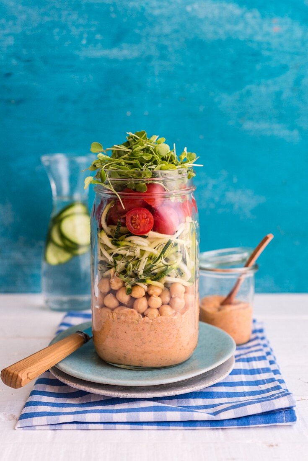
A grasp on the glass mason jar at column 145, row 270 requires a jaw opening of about 9.3 cm.
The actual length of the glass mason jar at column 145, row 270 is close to 17.3 cm.
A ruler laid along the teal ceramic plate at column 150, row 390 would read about 14.8 cm.
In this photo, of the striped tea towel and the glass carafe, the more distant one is the glass carafe.
